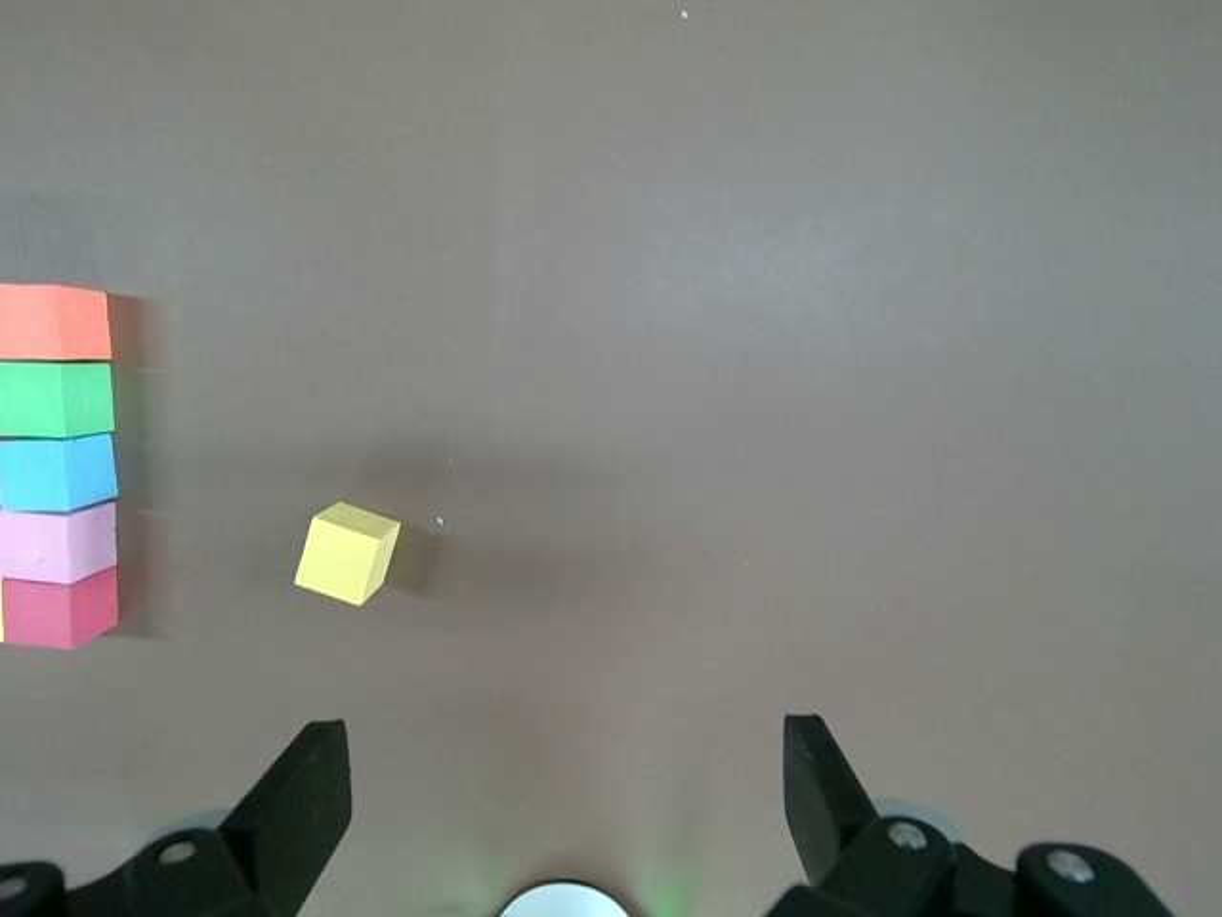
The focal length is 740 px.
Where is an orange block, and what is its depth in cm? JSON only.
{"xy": [48, 323], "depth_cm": 59.7}
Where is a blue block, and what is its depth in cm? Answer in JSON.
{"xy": [48, 476], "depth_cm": 61.4}
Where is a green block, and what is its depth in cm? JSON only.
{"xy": [48, 400], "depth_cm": 60.7}
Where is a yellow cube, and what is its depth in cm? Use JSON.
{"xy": [350, 543], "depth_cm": 61.5}
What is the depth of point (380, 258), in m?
0.637
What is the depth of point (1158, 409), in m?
0.636
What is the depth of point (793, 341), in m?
0.637
